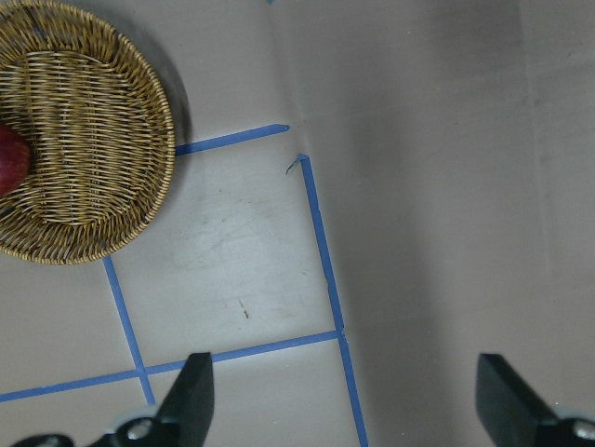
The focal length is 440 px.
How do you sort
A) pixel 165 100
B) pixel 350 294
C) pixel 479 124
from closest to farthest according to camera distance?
1. pixel 165 100
2. pixel 479 124
3. pixel 350 294

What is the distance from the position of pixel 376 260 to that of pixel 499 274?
0.437 feet

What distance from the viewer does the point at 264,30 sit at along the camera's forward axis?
0.417 m

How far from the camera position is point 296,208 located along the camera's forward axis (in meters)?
0.452

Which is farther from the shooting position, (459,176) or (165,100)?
(459,176)

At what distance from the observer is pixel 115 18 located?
41.6 centimetres

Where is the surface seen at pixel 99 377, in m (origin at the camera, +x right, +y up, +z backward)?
(-0.236, -0.177, -0.494)

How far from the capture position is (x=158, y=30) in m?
0.418

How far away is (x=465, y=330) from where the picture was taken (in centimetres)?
47.7

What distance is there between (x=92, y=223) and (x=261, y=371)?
242 mm

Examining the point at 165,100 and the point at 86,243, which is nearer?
the point at 165,100

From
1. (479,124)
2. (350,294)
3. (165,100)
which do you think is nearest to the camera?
(165,100)

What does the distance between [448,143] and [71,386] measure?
0.496 metres

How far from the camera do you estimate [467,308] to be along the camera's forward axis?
472 millimetres

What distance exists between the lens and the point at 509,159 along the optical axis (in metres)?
0.441

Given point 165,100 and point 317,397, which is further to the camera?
point 317,397

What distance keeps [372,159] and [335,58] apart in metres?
0.105

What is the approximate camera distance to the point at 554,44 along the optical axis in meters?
0.417

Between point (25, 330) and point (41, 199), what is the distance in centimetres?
15.4

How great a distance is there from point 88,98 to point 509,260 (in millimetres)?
462

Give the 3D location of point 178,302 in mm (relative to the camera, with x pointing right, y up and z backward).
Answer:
(-139, -87, -474)

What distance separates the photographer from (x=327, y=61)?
0.422 m

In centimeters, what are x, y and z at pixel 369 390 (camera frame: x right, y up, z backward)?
(7.2, -19.0, -49.1)
